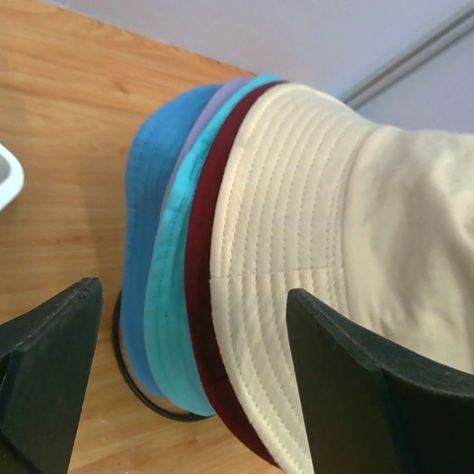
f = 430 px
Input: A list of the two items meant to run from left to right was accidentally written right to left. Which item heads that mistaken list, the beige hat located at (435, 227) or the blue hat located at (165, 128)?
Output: the beige hat
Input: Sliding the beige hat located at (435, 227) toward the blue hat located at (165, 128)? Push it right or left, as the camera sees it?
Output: left
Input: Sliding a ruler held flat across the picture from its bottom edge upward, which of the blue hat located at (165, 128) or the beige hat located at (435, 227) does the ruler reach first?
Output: the beige hat
